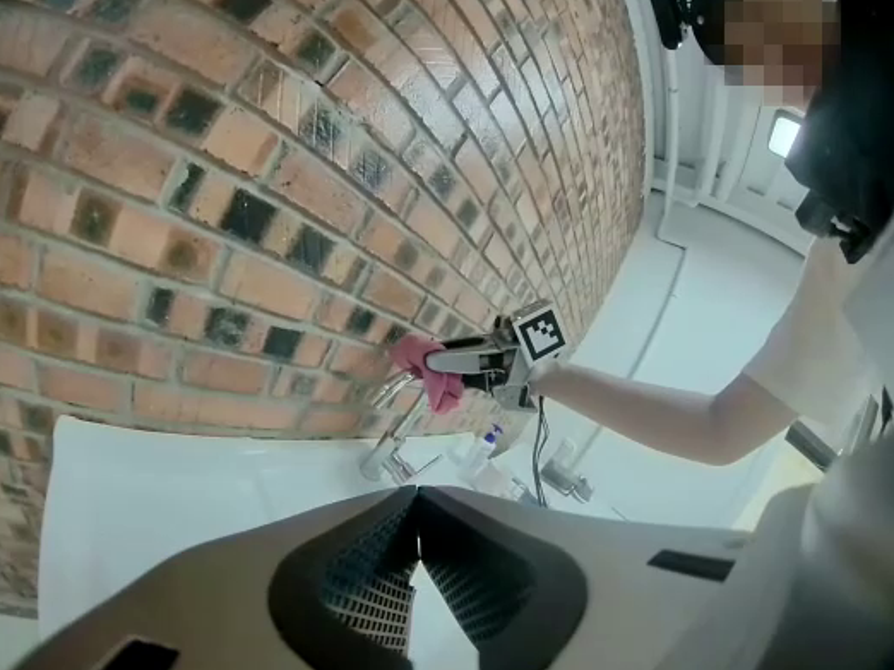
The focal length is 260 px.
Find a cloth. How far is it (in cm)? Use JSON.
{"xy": [446, 388], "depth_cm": 36.2}
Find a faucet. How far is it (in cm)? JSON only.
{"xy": [384, 456], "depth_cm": 47.4}
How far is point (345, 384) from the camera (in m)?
0.420
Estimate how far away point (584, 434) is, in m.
1.389
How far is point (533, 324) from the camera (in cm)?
30.8
